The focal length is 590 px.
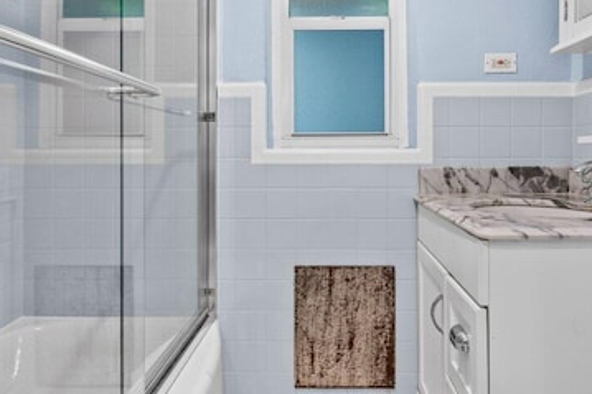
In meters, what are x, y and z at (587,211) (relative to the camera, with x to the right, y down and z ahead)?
(0.81, 0.04, 1.62)

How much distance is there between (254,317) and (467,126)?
108cm

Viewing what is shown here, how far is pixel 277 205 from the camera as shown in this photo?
2.22 m

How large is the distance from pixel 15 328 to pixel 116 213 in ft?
1.10

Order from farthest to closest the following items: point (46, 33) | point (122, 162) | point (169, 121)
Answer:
point (169, 121) > point (122, 162) > point (46, 33)

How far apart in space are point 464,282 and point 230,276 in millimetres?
1031

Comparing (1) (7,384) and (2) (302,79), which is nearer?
(1) (7,384)

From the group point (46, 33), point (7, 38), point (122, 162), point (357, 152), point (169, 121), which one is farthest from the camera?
point (357, 152)

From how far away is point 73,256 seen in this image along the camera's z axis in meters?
1.26

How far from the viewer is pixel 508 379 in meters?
1.28

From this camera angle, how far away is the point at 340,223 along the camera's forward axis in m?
2.22

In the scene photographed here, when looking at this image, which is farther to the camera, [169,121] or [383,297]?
[383,297]

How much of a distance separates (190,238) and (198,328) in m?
0.31

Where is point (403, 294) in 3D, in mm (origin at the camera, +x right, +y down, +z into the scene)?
(401, 360, 2223)

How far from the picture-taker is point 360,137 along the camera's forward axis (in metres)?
2.34

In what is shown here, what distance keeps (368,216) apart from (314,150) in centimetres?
32

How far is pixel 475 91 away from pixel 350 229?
27.7 inches

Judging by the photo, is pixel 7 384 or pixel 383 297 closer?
pixel 7 384

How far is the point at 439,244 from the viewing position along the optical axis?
5.83 ft

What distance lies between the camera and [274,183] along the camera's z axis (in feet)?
7.27

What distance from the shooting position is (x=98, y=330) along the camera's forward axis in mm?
1320

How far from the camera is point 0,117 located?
3.34 ft

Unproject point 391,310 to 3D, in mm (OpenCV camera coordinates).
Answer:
(360, 424, 2239)
